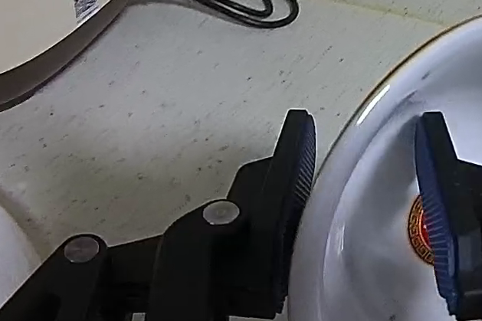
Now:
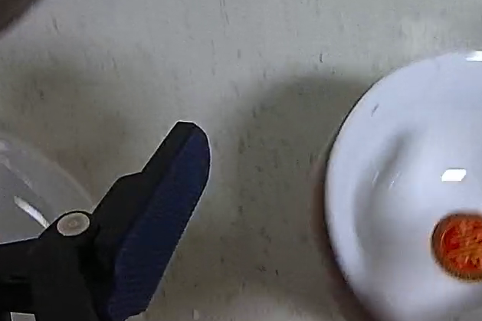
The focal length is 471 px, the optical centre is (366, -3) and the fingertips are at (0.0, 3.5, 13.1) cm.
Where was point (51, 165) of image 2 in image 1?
[13, 225]
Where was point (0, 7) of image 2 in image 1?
[5, 87]
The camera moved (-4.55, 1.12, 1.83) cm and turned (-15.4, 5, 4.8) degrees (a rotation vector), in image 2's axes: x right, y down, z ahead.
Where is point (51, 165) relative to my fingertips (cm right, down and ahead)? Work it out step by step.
Match in image 1: (13, 225)
Lens distortion: too large to triangulate
Depth by eye ≈ 13.9 cm
Right of the camera ≈ -11.8 cm
Down from the camera ≈ 6.3 cm
From the fingertips = (right, down, depth) − fingertips = (-11.8, 6.3, 13.9) − (0.0, 3.5, 13.1) = (-11.8, 2.8, 0.8) cm
Would closing now pinch that exact spot? no
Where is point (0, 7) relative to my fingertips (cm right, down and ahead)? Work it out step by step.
Match in image 1: (5, 87)
Lens distortion: too large to triangulate
Depth by eye ≈ 21.7 cm
Right of the camera ≈ -21.8 cm
Down from the camera ≈ 0.6 cm
From the fingertips = (right, down, depth) − fingertips = (-21.8, 0.6, 21.7) − (0.0, 3.5, 13.1) = (-21.8, -2.9, 8.6) cm
Would closing now pinch that exact spot? no
